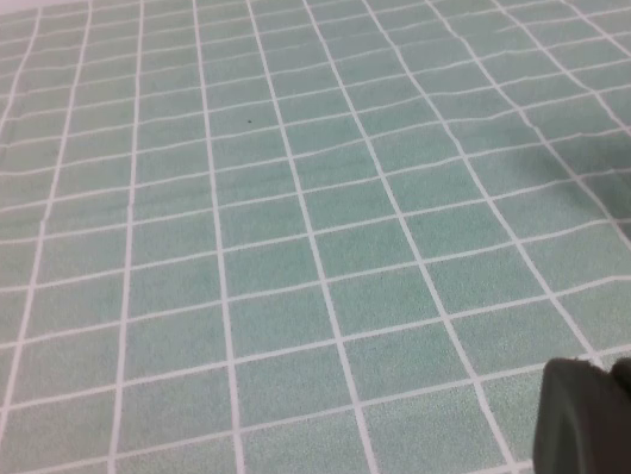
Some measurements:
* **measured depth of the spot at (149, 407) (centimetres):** 29.3
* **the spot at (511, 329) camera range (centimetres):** 30.2
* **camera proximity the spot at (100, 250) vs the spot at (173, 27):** spot at (100, 250)
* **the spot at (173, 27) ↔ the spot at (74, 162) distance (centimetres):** 21.8
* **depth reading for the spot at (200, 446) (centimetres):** 27.4
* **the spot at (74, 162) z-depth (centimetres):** 46.4
